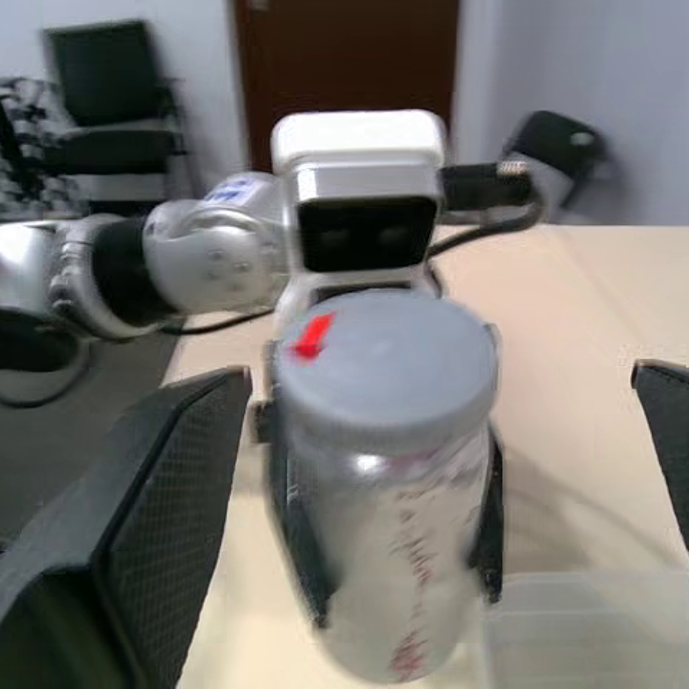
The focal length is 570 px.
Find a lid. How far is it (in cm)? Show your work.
Location: (386, 372)
Edges: (276, 371), (497, 371)
Span in pixels = 497 − 276 = 221 px
True span ≈ 4.1 cm
Depth = focal length × true span / span in pixels = 570 × 4.1 / 221 = 10.6 cm
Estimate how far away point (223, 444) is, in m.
0.089
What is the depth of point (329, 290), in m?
0.186
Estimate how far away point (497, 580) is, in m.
0.136
